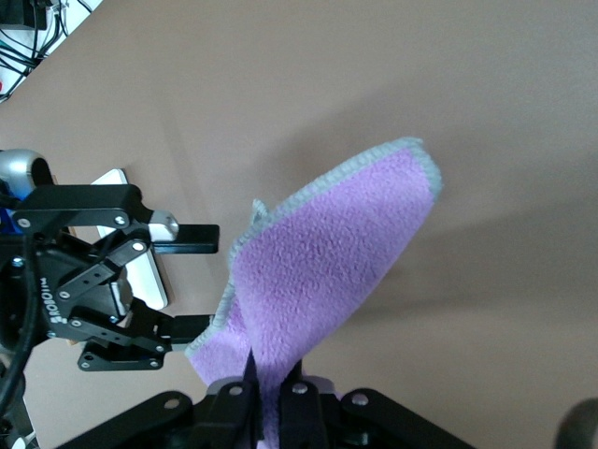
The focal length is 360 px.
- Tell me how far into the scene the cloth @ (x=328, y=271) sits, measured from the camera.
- Roughly 13.2 centimetres
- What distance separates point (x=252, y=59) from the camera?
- Roughly 43.9 centimetres
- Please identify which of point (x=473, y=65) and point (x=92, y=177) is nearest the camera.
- Point (x=473, y=65)
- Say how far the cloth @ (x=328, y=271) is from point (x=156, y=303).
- Roughly 53.3 centimetres
